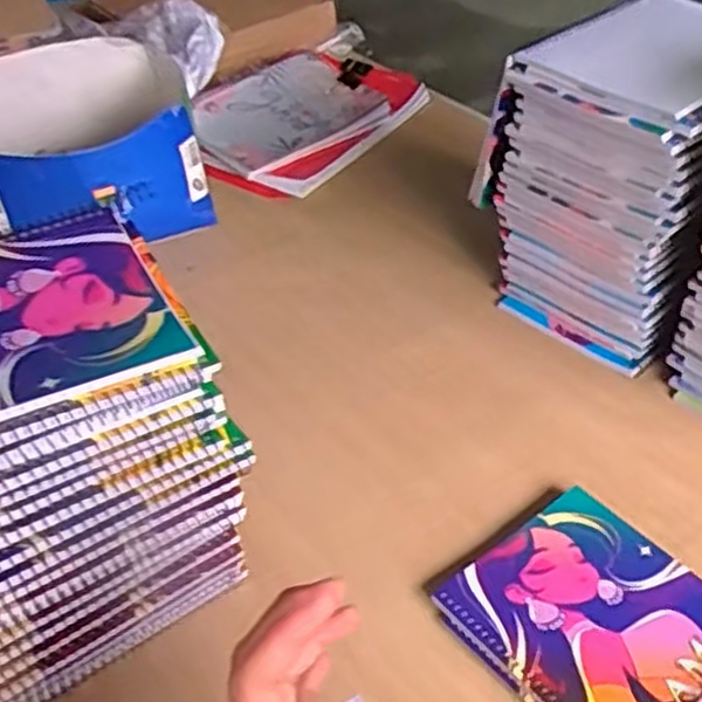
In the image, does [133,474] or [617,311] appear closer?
[133,474]

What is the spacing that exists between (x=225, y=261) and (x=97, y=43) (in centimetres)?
30.3

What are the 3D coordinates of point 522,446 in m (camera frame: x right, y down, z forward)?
(0.138, 0.077, 0.664)

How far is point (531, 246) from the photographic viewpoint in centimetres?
77.0

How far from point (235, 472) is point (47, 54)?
65.5 cm

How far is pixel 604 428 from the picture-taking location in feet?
2.230

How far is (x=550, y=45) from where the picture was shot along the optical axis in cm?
69.1

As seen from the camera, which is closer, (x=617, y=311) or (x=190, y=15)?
(x=617, y=311)

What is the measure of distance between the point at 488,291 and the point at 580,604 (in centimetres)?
38.0

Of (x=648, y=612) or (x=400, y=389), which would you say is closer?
(x=648, y=612)

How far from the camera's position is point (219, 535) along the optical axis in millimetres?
526

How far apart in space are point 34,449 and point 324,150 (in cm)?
72.6

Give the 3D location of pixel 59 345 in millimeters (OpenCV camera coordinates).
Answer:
(-148, -2, 438)

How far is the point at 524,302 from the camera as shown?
80.9 cm

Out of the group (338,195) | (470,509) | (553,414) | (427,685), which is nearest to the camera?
(427,685)

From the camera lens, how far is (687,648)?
508 mm

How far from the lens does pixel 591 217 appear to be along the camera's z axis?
27.21 inches

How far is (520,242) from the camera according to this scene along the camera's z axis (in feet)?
2.556

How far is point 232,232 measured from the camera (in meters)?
0.940

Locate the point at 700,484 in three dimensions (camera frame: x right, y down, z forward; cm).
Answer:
(26.9, 10.3, 62.5)

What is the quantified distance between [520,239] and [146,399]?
0.456 metres

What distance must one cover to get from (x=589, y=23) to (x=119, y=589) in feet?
1.886

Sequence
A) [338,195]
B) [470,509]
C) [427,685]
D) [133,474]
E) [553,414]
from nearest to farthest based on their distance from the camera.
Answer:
[133,474], [427,685], [470,509], [553,414], [338,195]
